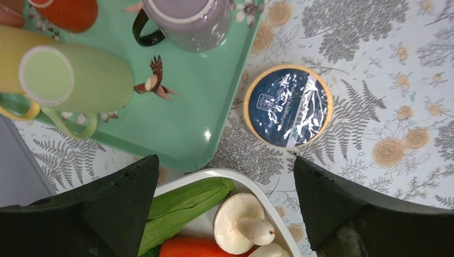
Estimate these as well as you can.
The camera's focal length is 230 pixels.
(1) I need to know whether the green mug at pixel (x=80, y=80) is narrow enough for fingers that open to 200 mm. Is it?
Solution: Yes.
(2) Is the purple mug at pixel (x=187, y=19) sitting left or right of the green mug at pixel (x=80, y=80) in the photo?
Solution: right
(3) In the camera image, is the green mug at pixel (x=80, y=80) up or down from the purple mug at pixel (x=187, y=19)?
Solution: down
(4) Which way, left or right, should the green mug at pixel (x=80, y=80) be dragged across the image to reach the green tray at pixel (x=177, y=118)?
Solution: right
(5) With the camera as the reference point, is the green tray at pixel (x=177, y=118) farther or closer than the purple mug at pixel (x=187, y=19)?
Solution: farther
